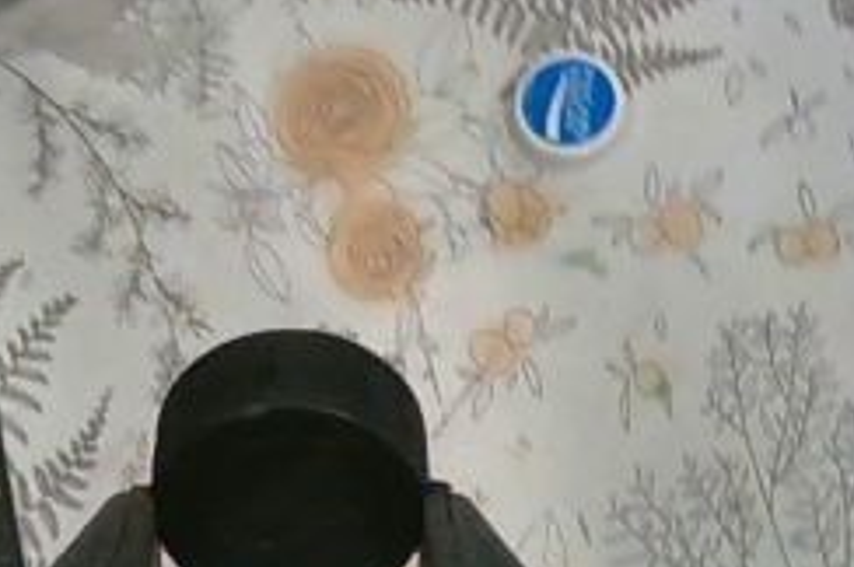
Which half of the photo, left or right, would you crop off to get rid of the black bottle cap at (288,474)?
A) right
B) left
B) left
Suppose someone pokes the black bottle cap at (288,474) so it slides right in the picture; does it go away from the centre or toward the centre of the frame?
A) away from the centre
B) toward the centre
B) toward the centre
Because of the blue cap at (568,99), which side of the frame is the risky lane, right or left?
A) right
B) left
A) right
Raising the minimum range of a depth filter until one of the black bottle cap at (288,474) or the blue cap at (568,99) is dropped, which goes first?
A) the blue cap
B) the black bottle cap
B) the black bottle cap
Using a depth slice that isolates whichever of the black bottle cap at (288,474) and the blue cap at (568,99) is nearer, would the slice exclude the blue cap at (568,99)?
A) no
B) yes
B) yes
